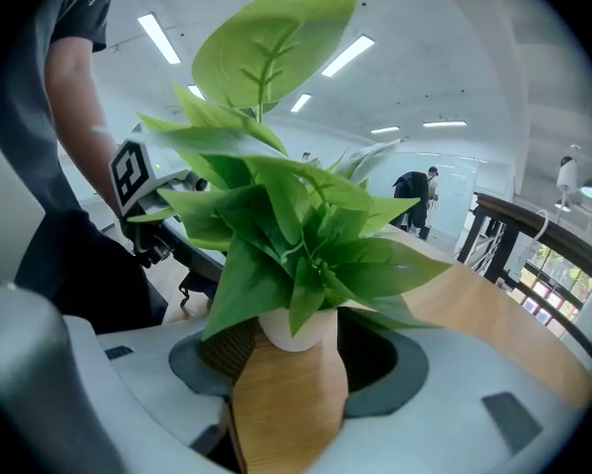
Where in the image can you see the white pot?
(295, 344)

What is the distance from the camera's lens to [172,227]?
0.117m

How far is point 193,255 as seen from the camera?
128 mm

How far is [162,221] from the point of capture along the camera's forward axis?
0.115 meters

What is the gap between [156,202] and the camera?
0.113m

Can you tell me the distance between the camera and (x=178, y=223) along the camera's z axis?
126 mm
